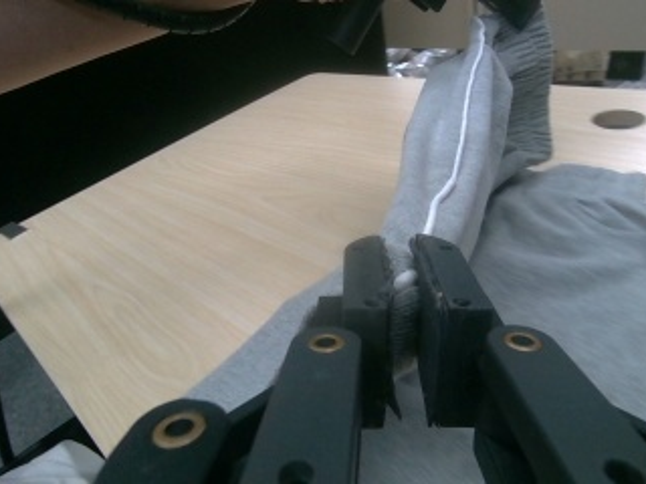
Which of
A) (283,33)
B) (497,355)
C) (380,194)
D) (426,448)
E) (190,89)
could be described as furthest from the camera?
(283,33)

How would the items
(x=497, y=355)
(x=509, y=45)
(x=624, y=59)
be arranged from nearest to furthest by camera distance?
(x=497, y=355)
(x=509, y=45)
(x=624, y=59)

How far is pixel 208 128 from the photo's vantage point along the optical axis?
698 mm

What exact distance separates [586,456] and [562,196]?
343 mm

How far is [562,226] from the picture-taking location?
322mm

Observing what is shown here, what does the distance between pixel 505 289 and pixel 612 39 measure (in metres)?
2.09

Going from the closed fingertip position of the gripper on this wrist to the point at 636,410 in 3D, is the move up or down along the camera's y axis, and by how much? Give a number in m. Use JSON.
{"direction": "down", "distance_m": 0.077}

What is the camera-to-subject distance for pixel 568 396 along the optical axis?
0.06 metres

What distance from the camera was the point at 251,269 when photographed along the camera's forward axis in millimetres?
379

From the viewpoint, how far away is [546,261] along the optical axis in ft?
0.98

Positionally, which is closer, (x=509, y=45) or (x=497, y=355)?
(x=497, y=355)

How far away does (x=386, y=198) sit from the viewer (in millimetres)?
416

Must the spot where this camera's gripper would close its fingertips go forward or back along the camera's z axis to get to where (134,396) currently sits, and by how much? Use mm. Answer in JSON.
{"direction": "forward", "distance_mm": 187}

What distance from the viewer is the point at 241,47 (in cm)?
120.4

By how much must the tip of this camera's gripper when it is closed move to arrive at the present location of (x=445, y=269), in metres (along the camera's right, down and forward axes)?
(0.008, -0.003, -0.022)

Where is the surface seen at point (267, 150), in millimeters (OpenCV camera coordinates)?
(-70, -119, 574)

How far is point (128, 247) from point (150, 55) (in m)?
0.77

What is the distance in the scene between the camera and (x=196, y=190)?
52.8 centimetres

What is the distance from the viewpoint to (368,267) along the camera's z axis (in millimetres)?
94

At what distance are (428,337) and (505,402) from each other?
0.077ft

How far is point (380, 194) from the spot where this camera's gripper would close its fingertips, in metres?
0.32

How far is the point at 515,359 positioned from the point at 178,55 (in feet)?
3.94

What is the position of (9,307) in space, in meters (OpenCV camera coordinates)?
(-0.289, 0.061, 0.425)

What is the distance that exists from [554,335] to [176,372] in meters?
0.25

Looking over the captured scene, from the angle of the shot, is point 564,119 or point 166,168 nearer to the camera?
point 564,119

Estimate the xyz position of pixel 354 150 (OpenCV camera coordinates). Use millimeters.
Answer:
(38, -108, 515)

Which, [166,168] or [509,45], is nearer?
[509,45]
